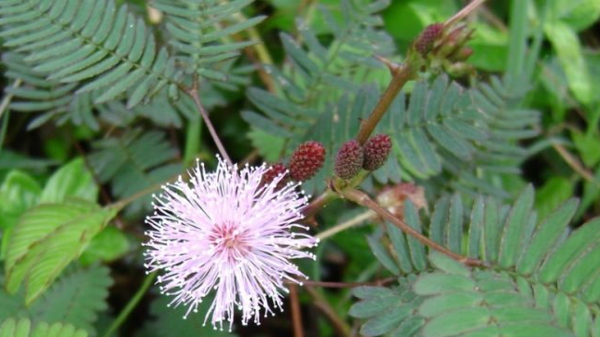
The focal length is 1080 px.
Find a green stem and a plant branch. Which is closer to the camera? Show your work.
Green stem: pixel (129, 306), depth ≈ 14.4 cm
Plant branch: pixel (403, 226), depth ≈ 11.3 cm
Comparison: 11.3 < 14.4
Closer to the camera: plant branch
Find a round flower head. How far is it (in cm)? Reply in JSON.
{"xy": [227, 241], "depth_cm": 11.9}
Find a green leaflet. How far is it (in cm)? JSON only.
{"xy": [50, 243], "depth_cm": 13.0}
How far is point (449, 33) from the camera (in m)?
0.112
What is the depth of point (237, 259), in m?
0.118
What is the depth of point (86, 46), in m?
0.124
